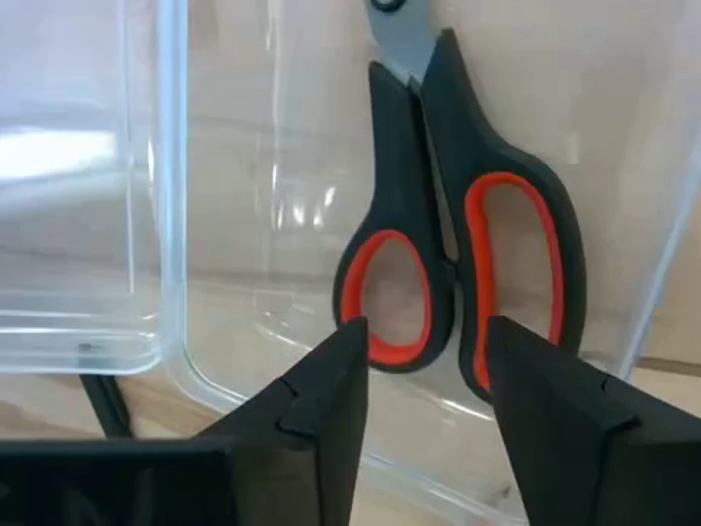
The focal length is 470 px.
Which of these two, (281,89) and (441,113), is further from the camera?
(281,89)

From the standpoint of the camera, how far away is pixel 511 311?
0.455 feet

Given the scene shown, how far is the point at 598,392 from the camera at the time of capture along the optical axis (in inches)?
2.64

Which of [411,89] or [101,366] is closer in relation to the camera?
[411,89]

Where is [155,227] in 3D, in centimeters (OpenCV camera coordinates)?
(-8.0, -1.5, 20.5)

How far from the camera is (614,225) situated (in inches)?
4.71

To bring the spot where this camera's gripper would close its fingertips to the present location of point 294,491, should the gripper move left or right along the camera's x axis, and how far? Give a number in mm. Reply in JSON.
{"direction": "left", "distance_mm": 26}

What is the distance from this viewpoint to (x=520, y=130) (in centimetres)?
12.5

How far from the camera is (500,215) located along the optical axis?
0.132 metres

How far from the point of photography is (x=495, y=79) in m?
0.124

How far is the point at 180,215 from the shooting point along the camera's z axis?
196mm

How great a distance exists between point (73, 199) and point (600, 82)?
0.720 feet

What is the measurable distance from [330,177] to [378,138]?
0.092 ft

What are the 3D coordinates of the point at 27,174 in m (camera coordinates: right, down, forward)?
(-0.153, -0.042, 0.239)

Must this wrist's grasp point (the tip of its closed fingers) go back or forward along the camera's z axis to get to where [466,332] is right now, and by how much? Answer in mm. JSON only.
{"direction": "forward", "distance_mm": 31}

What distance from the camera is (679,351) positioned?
0.392 feet

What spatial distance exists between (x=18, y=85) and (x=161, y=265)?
0.348 ft

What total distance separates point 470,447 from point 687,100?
0.399 ft

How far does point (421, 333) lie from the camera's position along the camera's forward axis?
146mm

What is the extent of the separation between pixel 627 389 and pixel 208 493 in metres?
0.062

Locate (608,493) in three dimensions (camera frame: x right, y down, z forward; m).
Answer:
(0.033, 0.030, 0.058)

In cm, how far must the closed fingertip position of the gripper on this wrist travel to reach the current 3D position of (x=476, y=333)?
3.3

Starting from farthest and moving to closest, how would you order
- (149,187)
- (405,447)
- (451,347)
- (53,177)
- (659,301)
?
(53,177) → (149,187) → (405,447) → (451,347) → (659,301)

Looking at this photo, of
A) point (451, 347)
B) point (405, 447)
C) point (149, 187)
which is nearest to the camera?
point (451, 347)

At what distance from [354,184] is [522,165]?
55mm

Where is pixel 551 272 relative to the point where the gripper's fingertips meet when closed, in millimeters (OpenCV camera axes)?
(37, -16, 23)

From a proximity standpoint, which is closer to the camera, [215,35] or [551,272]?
[551,272]
